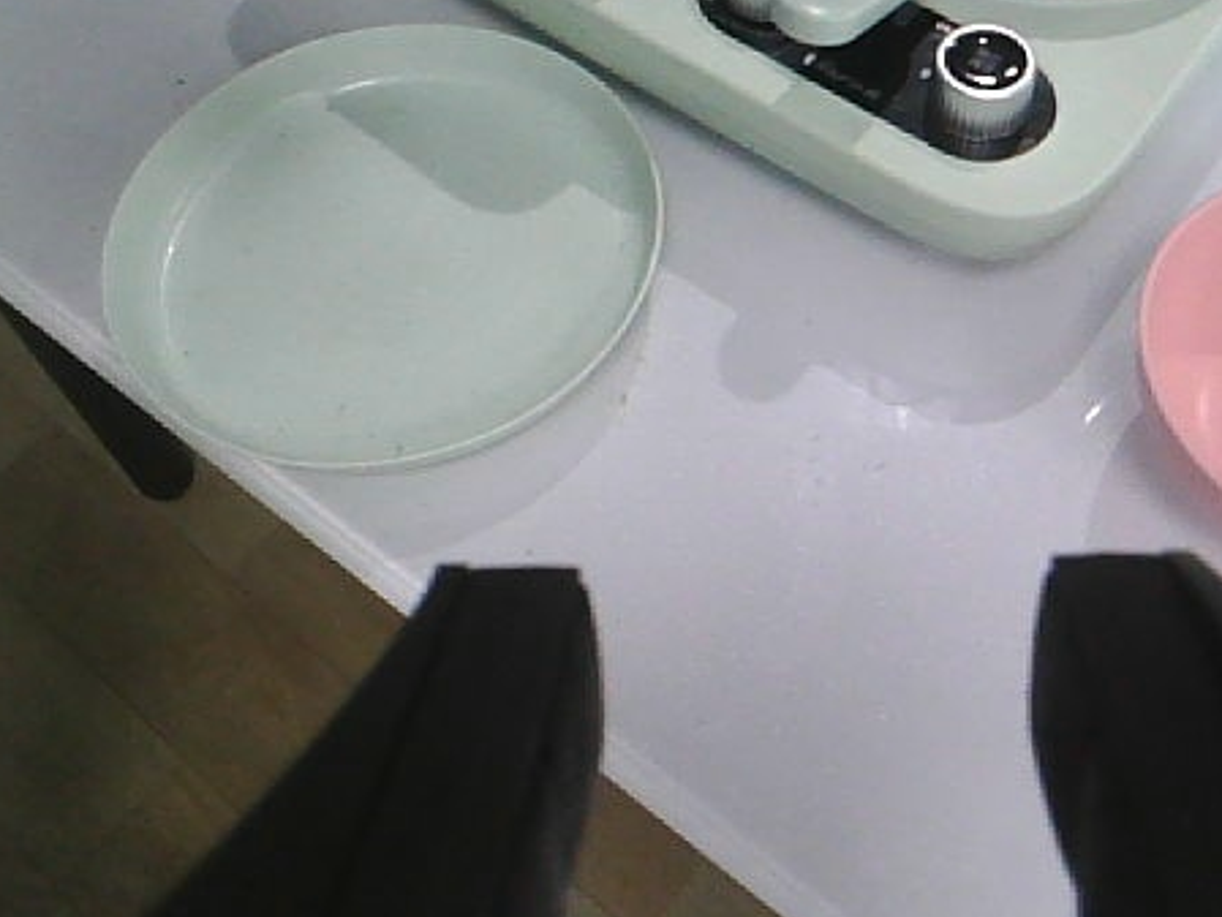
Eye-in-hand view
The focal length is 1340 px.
To centre the plate near (376, 254), which direction would be counterproductive to pan, right or left? right
Would the plate near (376, 254) have to move rightward in the picture to reach its centre? yes
